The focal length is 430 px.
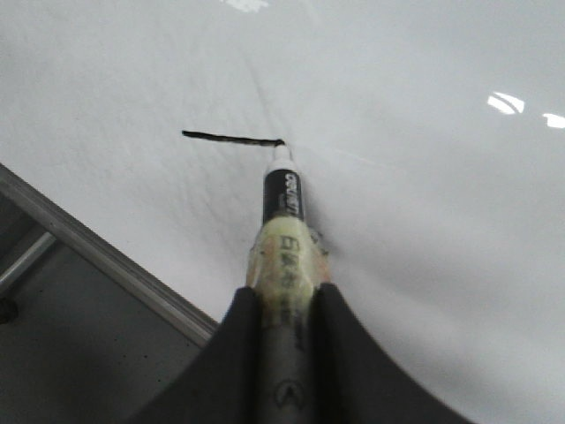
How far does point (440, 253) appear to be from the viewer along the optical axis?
0.517 feet

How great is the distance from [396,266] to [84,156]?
0.177m

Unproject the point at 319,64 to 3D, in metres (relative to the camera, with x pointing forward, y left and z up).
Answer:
(0.159, -0.012, 0.051)

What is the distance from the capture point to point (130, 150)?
221 millimetres

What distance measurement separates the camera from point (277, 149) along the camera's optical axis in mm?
177

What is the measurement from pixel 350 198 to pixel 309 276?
0.057 metres

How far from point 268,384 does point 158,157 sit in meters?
0.149

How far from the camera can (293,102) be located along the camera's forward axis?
0.554ft

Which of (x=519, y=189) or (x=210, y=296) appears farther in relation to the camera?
(x=210, y=296)

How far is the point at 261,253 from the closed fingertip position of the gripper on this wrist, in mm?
21

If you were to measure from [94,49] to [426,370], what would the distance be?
0.682 feet

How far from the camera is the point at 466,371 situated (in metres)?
0.167

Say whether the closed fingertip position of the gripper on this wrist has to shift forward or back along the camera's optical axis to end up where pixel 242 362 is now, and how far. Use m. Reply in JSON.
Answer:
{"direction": "back", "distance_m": 0.038}

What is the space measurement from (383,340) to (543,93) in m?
0.110

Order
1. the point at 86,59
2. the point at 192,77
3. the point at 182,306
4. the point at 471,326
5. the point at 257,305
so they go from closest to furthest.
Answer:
the point at 257,305 < the point at 471,326 < the point at 192,77 < the point at 86,59 < the point at 182,306

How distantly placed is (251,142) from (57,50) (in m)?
0.118

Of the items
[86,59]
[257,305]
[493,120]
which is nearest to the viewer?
[257,305]

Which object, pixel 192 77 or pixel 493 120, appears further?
pixel 192 77

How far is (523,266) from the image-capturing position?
145mm

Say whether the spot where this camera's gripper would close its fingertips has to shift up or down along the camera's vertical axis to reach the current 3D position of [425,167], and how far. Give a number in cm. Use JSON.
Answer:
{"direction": "up", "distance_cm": 4.4}

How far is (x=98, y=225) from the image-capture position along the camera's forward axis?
0.251 m

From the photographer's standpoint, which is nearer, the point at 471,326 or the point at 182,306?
the point at 471,326

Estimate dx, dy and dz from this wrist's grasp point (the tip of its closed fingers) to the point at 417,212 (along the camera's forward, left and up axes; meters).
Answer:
(0.040, -0.047, 0.028)

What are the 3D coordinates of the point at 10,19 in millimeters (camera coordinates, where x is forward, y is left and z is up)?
(230, 146, 97)

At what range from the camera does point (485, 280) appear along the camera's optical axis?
0.501ft

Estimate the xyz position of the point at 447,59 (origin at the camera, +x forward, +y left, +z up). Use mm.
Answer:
(137, -51, 45)

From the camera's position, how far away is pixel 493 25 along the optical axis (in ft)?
0.421
